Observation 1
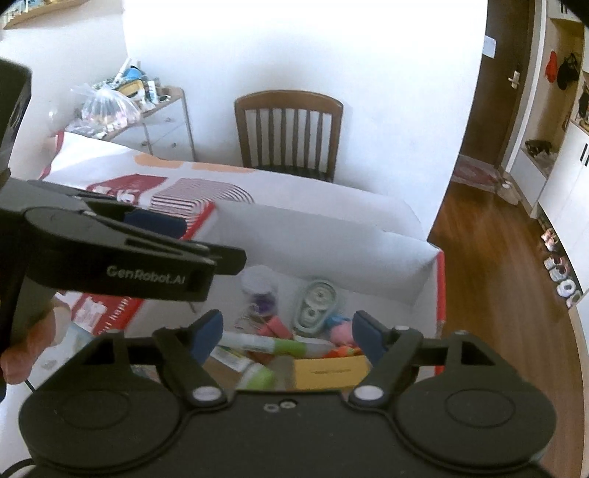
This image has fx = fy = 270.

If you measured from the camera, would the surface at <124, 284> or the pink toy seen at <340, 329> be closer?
The surface at <124, 284>
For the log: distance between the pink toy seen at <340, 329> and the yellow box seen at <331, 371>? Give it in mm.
Approximately 65 millimeters
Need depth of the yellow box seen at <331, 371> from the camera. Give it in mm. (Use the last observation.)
Approximately 234 millimeters
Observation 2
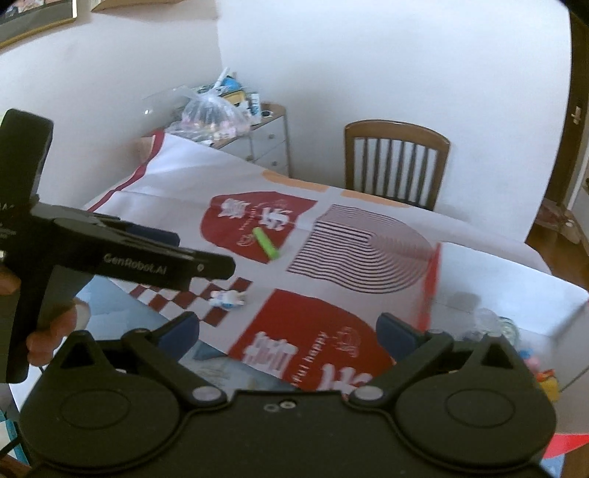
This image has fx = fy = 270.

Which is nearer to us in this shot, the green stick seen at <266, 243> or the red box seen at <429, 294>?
The red box
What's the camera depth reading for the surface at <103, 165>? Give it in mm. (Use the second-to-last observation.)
Approximately 660 millimeters
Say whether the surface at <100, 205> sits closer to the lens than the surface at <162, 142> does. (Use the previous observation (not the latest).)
Yes
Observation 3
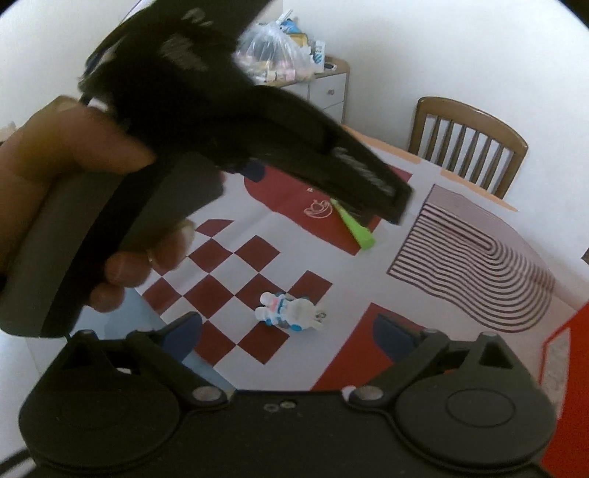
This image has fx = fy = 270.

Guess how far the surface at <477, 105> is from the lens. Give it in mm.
Approximately 720 millimeters
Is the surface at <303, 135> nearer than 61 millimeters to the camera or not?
No
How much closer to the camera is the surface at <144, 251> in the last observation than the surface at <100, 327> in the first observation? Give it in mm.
200 millimeters
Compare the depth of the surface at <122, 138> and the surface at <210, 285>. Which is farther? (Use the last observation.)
The surface at <210, 285>
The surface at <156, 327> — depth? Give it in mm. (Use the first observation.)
Approximately 258 millimeters
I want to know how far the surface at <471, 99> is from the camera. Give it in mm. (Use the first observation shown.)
Approximately 788 millimeters
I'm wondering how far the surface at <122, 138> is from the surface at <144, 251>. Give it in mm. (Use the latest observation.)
Approximately 55 millimeters
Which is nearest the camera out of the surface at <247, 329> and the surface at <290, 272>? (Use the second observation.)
The surface at <247, 329>
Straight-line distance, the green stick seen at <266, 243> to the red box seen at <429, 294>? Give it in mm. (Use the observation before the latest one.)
Approximately 292 millimeters
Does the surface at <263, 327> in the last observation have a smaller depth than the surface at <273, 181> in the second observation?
Yes
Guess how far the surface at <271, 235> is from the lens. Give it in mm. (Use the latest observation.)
Approximately 289 millimeters
